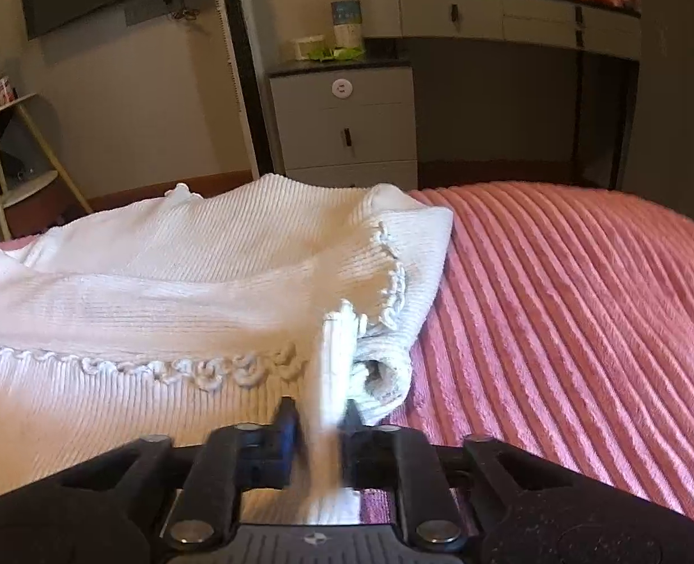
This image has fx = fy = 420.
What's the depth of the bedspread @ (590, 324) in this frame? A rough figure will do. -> Estimated at 8 in.
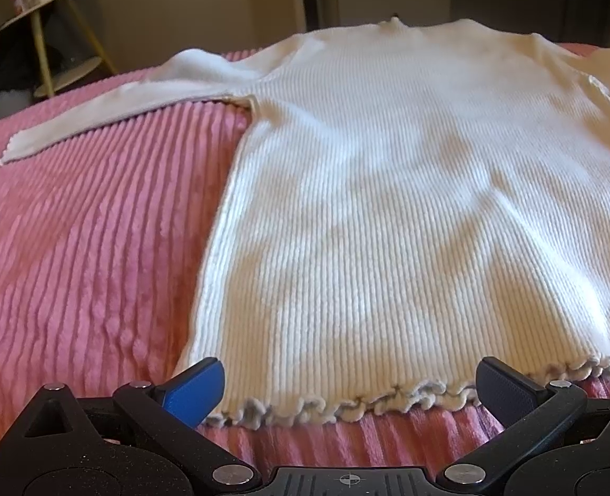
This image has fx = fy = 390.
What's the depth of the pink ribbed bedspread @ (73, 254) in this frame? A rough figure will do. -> Estimated at 12 in.
